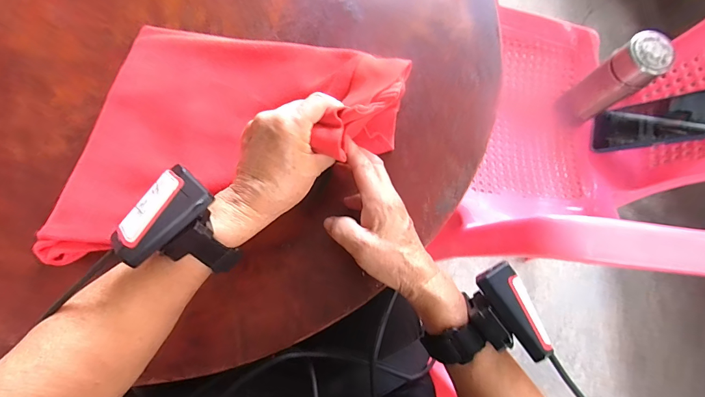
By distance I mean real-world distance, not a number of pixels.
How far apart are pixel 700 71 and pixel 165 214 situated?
732mm

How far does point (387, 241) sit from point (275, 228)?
5.42 inches

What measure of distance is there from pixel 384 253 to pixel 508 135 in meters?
0.43

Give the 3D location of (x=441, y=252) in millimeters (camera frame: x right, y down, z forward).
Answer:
(147, 89, 594)

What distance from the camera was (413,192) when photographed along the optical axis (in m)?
0.40

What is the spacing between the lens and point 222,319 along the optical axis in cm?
35.3

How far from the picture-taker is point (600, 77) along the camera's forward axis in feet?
1.73

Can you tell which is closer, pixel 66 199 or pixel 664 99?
pixel 66 199

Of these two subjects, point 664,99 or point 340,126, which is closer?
point 340,126

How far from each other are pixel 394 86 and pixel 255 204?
17.6cm

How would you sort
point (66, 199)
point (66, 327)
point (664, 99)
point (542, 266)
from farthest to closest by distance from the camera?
point (542, 266)
point (664, 99)
point (66, 199)
point (66, 327)

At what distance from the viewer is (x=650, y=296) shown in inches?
33.90

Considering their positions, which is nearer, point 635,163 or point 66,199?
point 66,199

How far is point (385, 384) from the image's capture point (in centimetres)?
38.6

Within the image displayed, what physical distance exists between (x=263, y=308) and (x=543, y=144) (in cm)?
53.3

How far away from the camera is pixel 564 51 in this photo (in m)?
0.65

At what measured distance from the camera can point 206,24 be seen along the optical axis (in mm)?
445

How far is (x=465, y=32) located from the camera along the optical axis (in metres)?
0.46

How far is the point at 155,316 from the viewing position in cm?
26.2

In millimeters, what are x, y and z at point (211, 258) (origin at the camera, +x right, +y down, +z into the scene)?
(-108, 45, 275)

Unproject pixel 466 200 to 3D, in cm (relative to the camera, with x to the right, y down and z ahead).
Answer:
(17.6, 0.4, 55.6)

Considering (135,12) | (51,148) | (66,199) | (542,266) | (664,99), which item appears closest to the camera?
(66,199)

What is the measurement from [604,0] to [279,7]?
1.12 m
